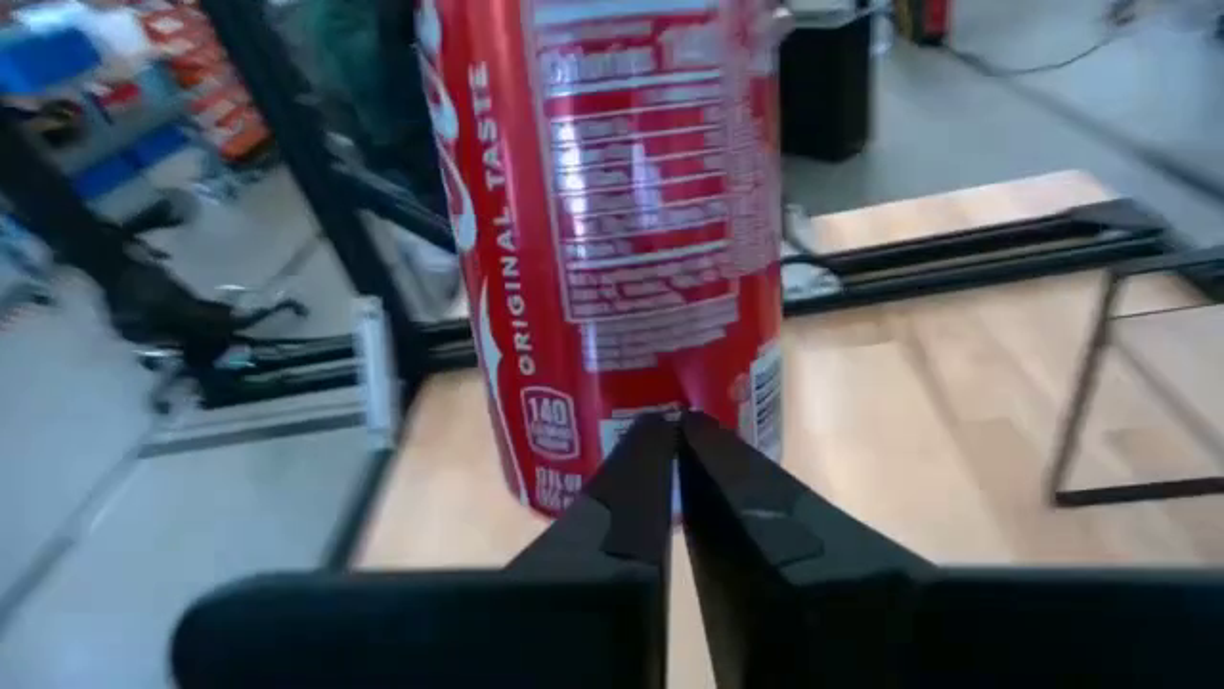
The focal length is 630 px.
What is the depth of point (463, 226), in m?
0.118
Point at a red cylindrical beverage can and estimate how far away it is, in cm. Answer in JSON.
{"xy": [605, 104], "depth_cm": 9.9}
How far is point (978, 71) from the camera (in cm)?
320.2
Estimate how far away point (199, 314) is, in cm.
67.3
